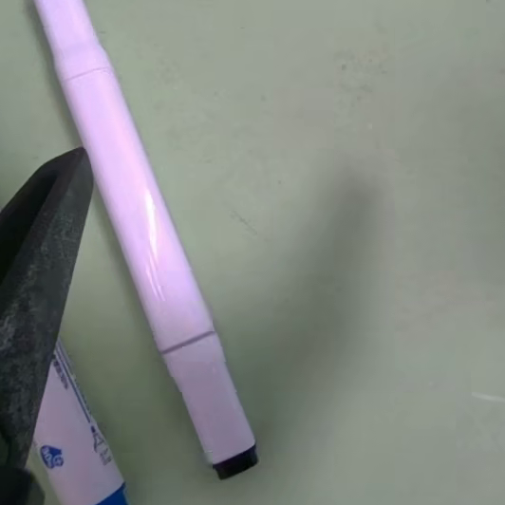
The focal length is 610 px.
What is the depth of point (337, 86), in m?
0.193
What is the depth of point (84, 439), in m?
0.163
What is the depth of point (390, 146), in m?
0.191
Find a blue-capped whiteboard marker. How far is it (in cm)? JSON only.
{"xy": [68, 439], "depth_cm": 16.1}
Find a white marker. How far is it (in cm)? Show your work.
Location: (174, 307)
Opposite edges: (115, 230), (167, 210)
Span in the image = √((167 − 115)² + (230 − 210)²) = 56 px
True span ≈ 1.5 cm
Depth = focal length × true span / span in the image = 610 × 1.5 / 56 = 16.3 cm
